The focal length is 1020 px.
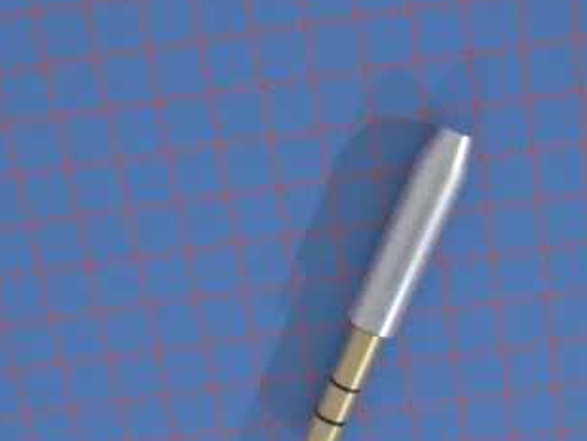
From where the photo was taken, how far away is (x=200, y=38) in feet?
0.616

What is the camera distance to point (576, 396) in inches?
7.96

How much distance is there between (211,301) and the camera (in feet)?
0.657

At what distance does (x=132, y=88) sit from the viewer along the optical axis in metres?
0.191

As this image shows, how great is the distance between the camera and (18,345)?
20.4cm

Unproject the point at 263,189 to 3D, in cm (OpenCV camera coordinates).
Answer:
(-0.6, -0.6, 19.4)

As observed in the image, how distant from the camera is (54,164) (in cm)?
19.5

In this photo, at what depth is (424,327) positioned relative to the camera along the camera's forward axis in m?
0.200

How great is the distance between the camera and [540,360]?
0.201 m

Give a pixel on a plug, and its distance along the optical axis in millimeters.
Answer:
(392, 278), 188 millimeters
